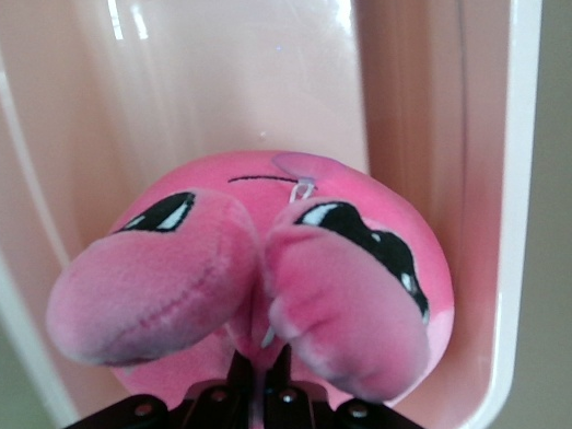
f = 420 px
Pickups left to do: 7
How far is the point at (421,221) away from the tub wall near (511,166)? I need it in cm. Return JSON.
=> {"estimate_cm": 4.7}
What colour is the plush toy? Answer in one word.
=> Pink
Depth to the point at (548,163), please. I need it in cm. Return JSON.
=> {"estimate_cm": 31.2}
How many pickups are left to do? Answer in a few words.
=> 7 pickups
Judging by depth only, is the point at (205,26) nearer to the viewer than the point at (421,221)? Return JSON.
=> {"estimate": false}
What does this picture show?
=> A soft plush toy with embroidered eyes sits in a smooth, shiny tub, with the black jaws of a gripper at the bottom edge.
How far back from the lens is the tub wall near (511,166)? I need it in cm. Return JSON.
=> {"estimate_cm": 17.1}
